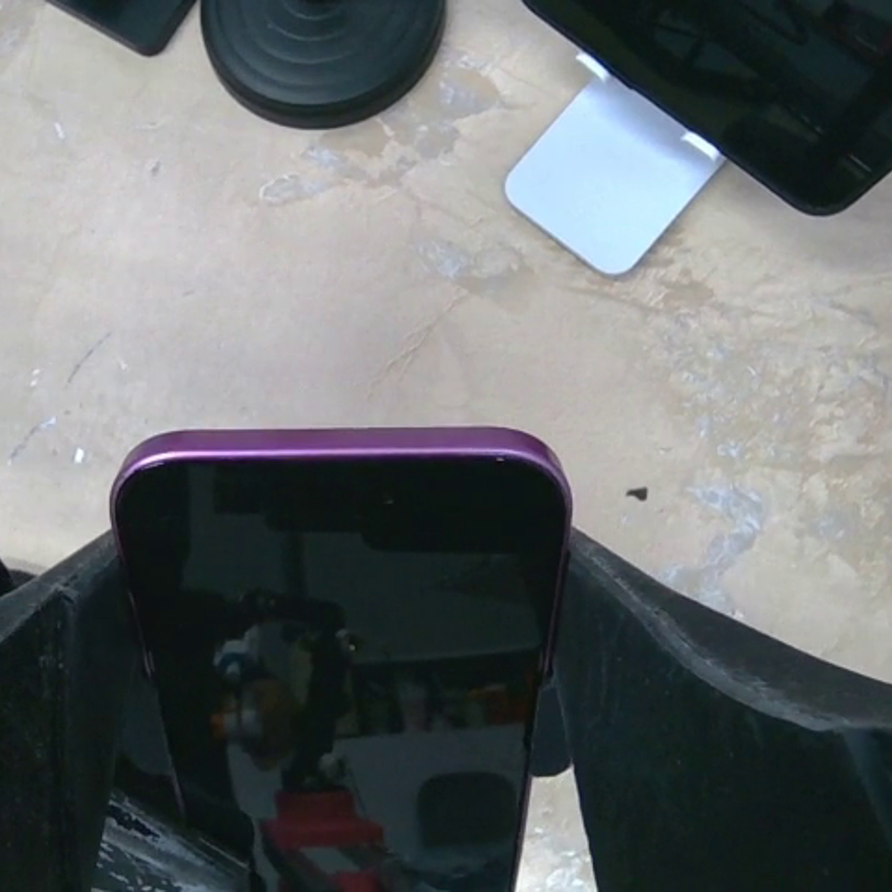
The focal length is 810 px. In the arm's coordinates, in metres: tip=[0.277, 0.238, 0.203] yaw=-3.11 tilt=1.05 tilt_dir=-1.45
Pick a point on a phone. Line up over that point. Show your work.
Phone: pixel (341, 556)
Going straight down, the gripper lands at: (344, 541)
Offset right in the image ≈ 0.003 m
Offset up in the image ≈ -0.003 m
Image right, in the arm's axes = (cos(yaw), sin(yaw)) = (cos(-3.11), sin(-3.11)) = (-1.000, -0.032)
Image up, in the arm's axes = (-sin(yaw), cos(yaw)) = (0.032, -1.000)
Move = offset right × image right + offset up × image up = 0.003 × (-1.000, -0.032) + (-0.003) × (0.032, -1.000) = (-0.003, 0.003) m
Target = tip + move = (0.277, 0.238) + (-0.003, 0.003) = (0.274, 0.241) m
Length of the move = √((-0.003)² + 0.003²) = 0.004 m
Lined up before the move (within 0.02 m)? 0.004 < 0.02, so yes
